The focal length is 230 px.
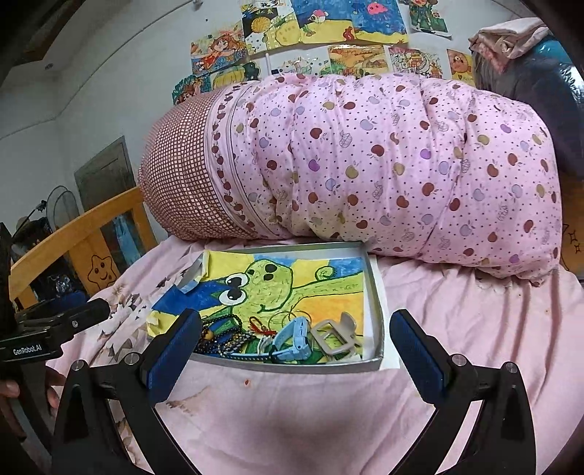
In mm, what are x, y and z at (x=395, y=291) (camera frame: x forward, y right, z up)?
(339, 168, -74)

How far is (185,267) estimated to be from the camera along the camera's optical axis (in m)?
0.51

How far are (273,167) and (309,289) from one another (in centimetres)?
21.7

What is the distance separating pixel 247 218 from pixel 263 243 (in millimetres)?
99

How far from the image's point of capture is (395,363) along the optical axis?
231 mm

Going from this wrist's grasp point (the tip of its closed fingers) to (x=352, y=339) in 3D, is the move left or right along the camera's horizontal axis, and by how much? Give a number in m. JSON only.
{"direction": "right", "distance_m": 0.068}

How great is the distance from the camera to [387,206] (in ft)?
1.02

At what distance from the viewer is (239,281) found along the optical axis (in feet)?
1.39

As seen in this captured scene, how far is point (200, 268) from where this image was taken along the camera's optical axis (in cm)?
45.8

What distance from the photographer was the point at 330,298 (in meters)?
0.35

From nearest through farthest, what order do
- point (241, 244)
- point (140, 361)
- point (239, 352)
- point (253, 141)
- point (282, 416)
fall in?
point (140, 361) < point (282, 416) < point (239, 352) < point (253, 141) < point (241, 244)

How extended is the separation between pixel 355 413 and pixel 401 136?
0.37 meters

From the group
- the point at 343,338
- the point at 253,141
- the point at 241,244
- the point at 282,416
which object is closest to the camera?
the point at 282,416

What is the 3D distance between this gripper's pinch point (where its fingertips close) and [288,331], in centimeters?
16.9

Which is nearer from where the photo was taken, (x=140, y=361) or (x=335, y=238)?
(x=140, y=361)

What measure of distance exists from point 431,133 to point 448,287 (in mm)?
243

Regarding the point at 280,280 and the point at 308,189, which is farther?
the point at 280,280

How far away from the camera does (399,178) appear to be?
288 millimetres

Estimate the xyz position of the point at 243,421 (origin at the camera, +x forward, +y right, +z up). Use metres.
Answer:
(0.193, -0.057, -0.199)

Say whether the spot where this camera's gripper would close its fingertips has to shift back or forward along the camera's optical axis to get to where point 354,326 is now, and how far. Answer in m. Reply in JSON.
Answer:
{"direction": "forward", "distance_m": 0.115}

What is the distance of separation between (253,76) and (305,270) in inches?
36.58

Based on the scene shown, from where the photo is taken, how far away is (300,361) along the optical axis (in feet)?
0.82

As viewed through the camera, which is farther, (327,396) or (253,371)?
(253,371)

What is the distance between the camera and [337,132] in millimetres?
305

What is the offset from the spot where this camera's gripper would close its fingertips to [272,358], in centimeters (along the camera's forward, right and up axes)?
(11.9, -2.7, -10.0)

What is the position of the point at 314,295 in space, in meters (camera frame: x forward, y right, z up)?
(0.364, 0.035, -0.080)

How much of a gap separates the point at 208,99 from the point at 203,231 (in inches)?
12.63
